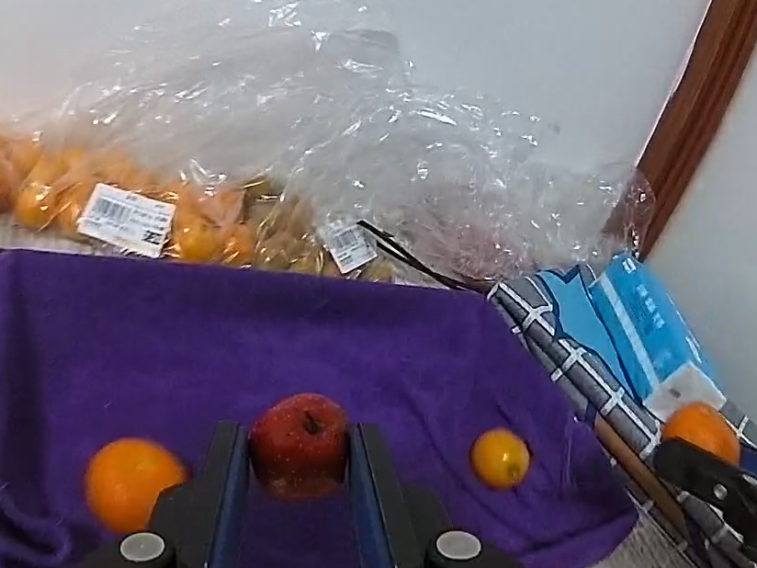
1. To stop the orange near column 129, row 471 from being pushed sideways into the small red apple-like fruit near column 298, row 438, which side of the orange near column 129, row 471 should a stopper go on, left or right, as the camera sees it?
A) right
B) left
A) right
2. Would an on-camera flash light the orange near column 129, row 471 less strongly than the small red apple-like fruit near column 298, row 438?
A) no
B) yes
B) yes
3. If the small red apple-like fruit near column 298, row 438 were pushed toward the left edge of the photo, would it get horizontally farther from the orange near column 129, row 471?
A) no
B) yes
A) no
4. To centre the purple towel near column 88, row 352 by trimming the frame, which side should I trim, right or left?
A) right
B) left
A) right
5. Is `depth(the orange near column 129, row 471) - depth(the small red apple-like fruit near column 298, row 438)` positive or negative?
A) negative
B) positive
B) positive
